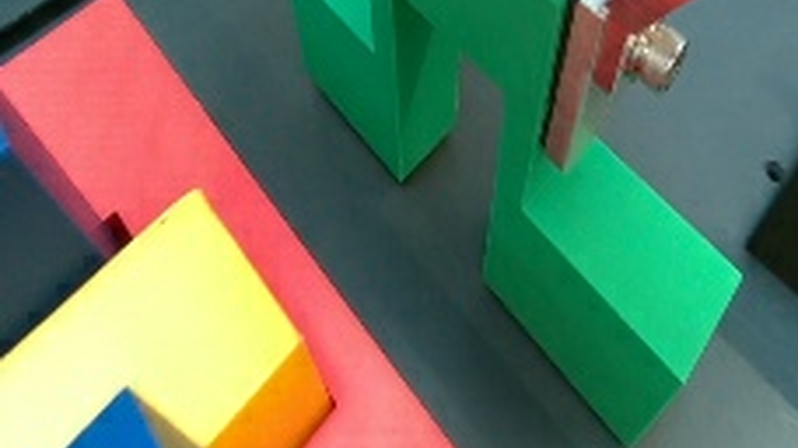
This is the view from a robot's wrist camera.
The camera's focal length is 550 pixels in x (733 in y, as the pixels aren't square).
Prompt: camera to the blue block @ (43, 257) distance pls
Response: The distance between the lens and the blue block @ (43, 257) is 0.098 meters.

